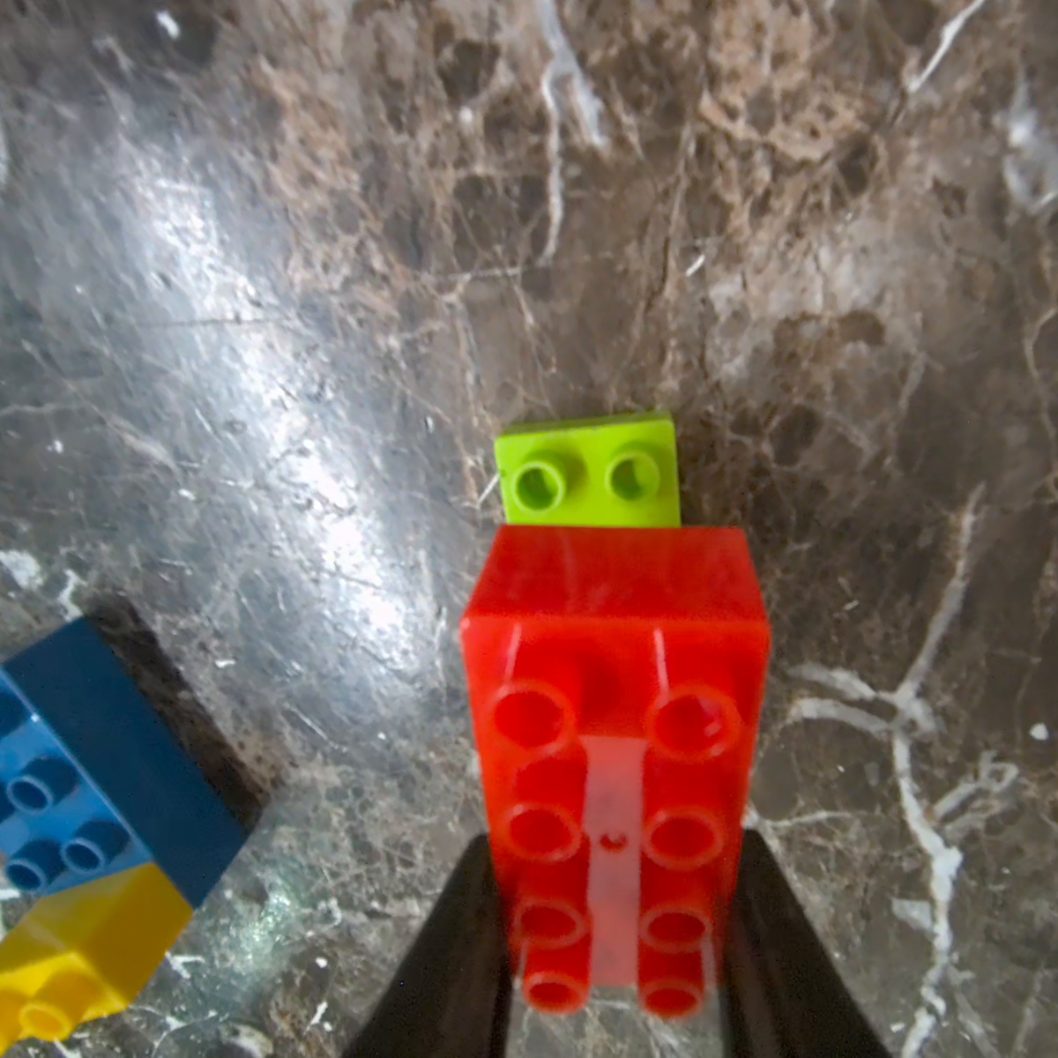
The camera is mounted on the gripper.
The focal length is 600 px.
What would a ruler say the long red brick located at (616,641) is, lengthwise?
0.064m
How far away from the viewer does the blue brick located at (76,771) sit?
0.121m
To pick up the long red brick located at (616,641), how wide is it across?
0.032m
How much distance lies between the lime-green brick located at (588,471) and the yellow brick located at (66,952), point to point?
0.130m
